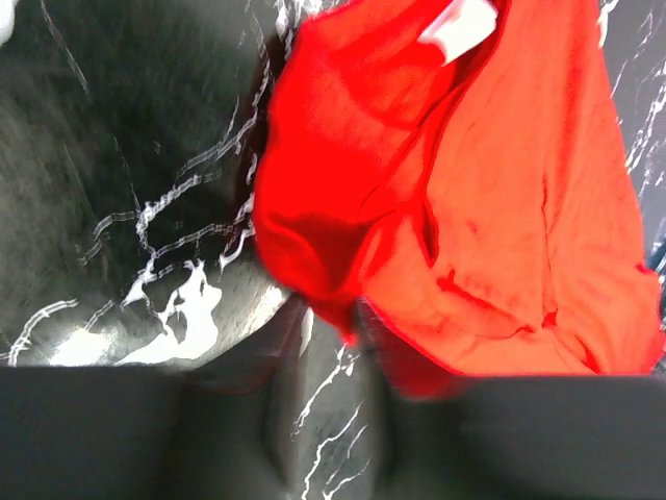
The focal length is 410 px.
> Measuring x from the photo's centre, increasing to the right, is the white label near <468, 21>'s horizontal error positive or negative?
positive
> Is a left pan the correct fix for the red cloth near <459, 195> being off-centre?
no
